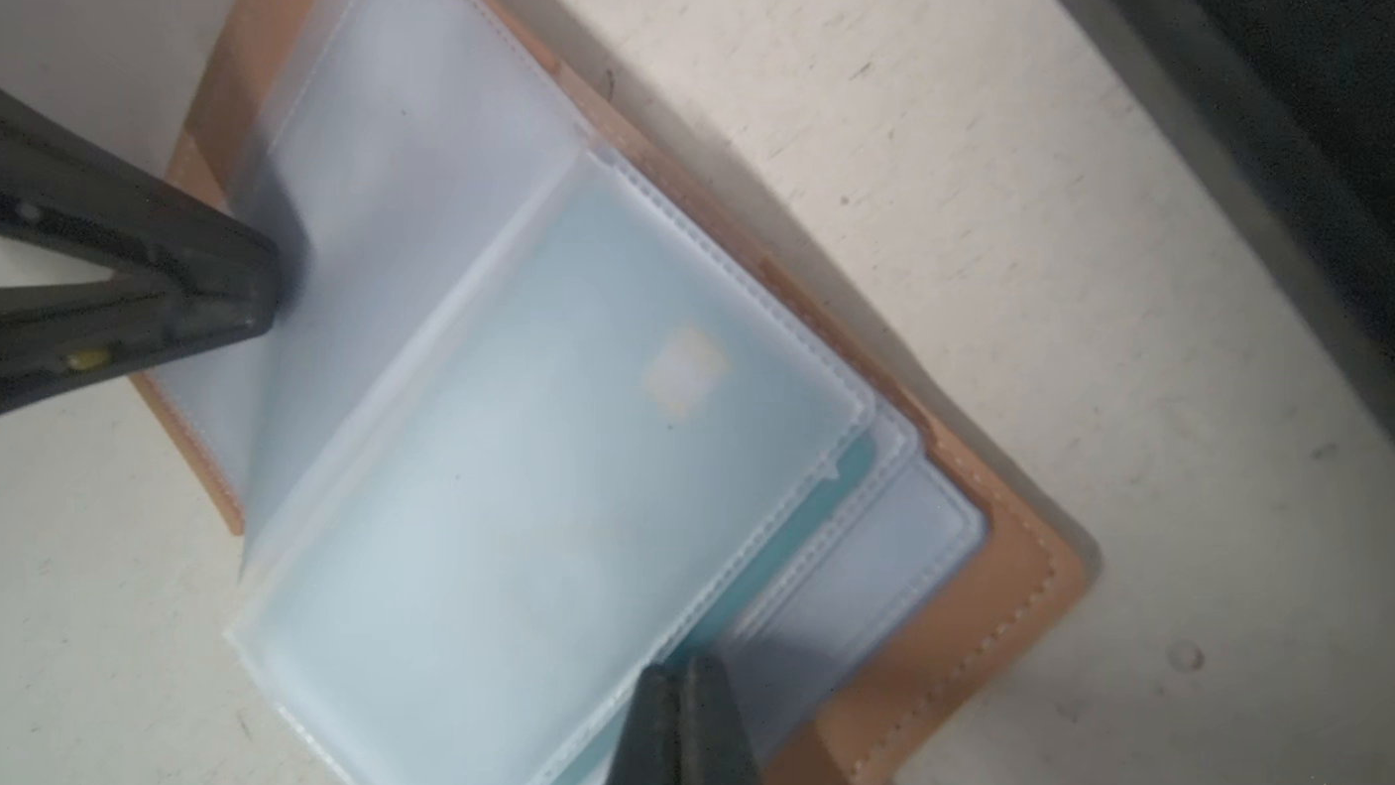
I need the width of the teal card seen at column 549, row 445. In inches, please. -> 2.1
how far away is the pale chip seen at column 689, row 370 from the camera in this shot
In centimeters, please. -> 9.3
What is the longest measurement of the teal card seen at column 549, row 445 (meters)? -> 0.099
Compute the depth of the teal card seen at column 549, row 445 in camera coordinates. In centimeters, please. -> 9.9
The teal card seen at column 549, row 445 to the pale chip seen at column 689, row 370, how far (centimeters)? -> 2.4
